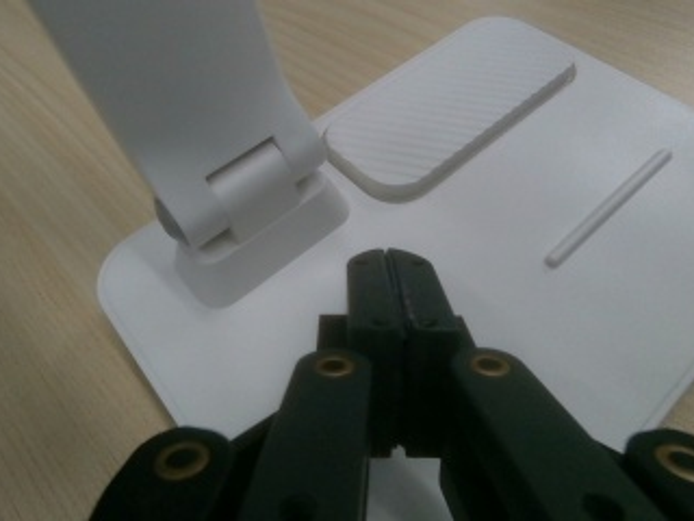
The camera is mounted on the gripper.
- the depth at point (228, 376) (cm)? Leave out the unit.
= 11.0
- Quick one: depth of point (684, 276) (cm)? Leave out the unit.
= 11.7
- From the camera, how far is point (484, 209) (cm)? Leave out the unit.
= 13.1
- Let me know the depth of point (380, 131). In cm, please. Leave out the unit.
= 14.5
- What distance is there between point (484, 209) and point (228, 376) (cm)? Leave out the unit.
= 8.1
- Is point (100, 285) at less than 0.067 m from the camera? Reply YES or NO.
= NO
